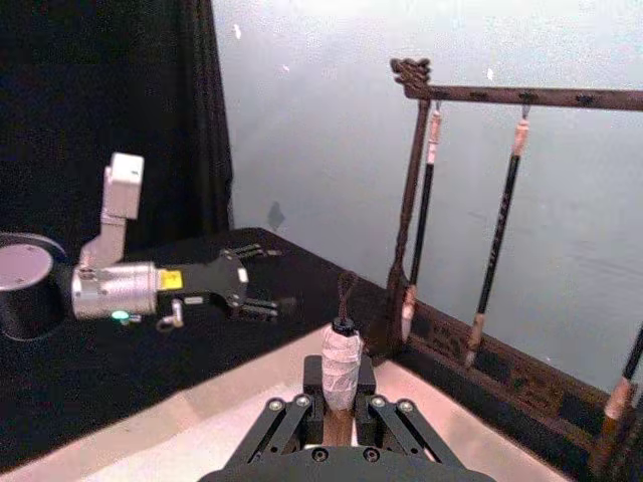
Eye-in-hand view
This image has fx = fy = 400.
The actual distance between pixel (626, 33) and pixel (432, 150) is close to 22cm.
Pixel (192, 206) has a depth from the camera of 107cm.
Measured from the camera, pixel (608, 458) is 32cm away.
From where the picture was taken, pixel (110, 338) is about 57cm away.
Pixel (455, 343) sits 43cm from the camera.
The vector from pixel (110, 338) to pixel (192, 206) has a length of 55cm.
